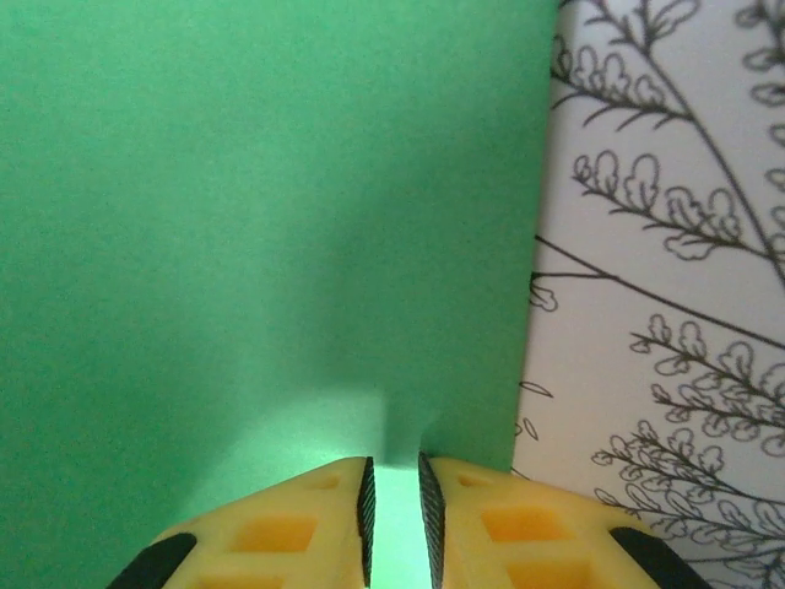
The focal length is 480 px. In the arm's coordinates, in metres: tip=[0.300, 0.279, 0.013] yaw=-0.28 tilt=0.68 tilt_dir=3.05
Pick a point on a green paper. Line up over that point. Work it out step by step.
Green paper: at (268, 201)
Spot straight below the gripper: (402, 476)
Offset right in the image ≈ -0.017 m
Offset up in the image ≈ 0.055 m
Image right, in the arm's axes = (cos(yaw), sin(yaw)) = (cos(-0.28), sin(-0.28)) = (0.961, -0.276)
Image up, in the arm's axes = (-sin(yaw), cos(yaw)) = (0.276, 0.961)
Move = offset right × image right + offset up × image up = -0.017 × (0.961, -0.276) + 0.055 × (0.276, 0.961) = (-0.001, 0.058) m
Goal = tip + move = (0.300, 0.279) + (-0.001, 0.058) = (0.299, 0.337) m
Distance to move = √((-0.001)² + 0.058²) = 0.058 m
Lined up to begin with (within 0.02 m)? 0.058 ≥ 0.02, so no
